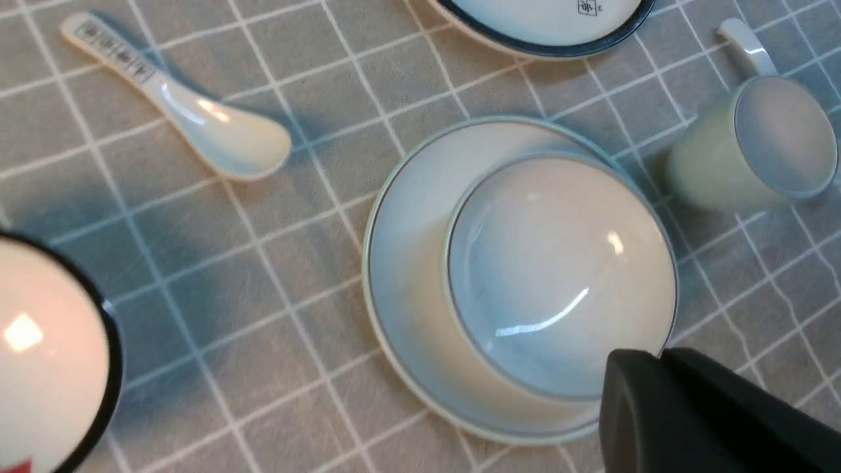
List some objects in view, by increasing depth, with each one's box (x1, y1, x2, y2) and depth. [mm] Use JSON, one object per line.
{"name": "white plate", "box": [0, 233, 123, 473], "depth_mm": 237}
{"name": "white ceramic spoon", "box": [60, 12, 291, 181], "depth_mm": 291}
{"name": "white plate", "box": [363, 117, 608, 445], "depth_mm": 311}
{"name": "light green cup", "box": [666, 20, 838, 212], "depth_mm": 322}
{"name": "white bowl", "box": [441, 153, 677, 412], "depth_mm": 331}

